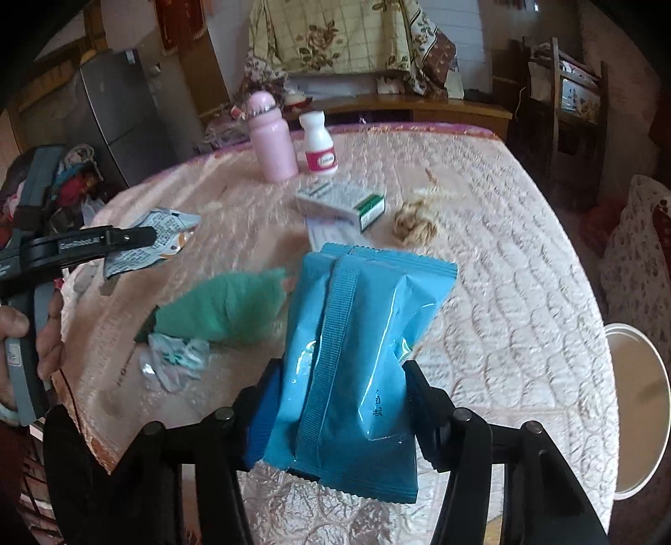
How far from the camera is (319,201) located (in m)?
0.290

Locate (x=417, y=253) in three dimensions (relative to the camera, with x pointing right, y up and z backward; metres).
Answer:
(0.078, 0.043, -0.249)

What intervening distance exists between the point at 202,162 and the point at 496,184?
0.833 m

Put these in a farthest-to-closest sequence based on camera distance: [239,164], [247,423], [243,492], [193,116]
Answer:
[193,116] > [239,164] > [243,492] > [247,423]

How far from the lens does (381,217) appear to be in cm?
29.4

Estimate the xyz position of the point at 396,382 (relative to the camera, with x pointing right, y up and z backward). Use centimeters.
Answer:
(2.1, -3.3, -9.2)

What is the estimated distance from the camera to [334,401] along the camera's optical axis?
0.090m

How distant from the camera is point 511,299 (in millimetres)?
194

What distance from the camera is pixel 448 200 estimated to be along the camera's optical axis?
30.1 cm

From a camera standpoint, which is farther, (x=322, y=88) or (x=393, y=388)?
(x=322, y=88)

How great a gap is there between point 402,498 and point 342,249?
0.112 meters

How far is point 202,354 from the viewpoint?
0.624 ft

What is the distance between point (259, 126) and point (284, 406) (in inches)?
16.24

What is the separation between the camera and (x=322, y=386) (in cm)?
9.4

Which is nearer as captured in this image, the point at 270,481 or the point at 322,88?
the point at 270,481

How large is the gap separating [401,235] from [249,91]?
1.596 m

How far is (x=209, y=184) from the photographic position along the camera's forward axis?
506 millimetres
